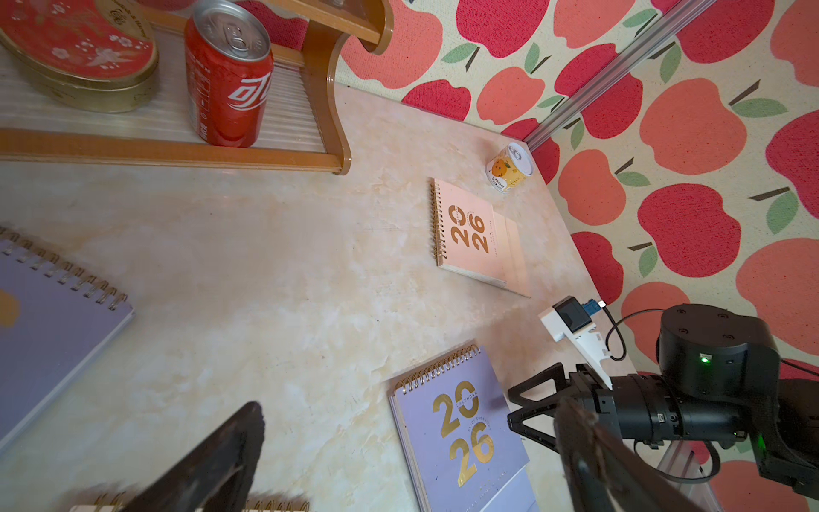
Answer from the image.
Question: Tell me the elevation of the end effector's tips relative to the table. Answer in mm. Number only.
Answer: 201

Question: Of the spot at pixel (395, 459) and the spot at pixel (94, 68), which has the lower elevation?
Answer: spot at pixel (395, 459)

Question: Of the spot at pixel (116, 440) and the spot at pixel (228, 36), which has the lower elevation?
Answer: spot at pixel (116, 440)

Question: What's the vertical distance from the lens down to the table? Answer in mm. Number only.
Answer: 292

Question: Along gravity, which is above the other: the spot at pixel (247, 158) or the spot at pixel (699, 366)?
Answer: spot at pixel (699, 366)

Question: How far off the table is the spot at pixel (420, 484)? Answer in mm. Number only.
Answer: 16

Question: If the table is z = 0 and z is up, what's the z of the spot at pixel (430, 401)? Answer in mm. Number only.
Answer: 17

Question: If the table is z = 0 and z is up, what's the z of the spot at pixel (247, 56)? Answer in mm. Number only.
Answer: 119

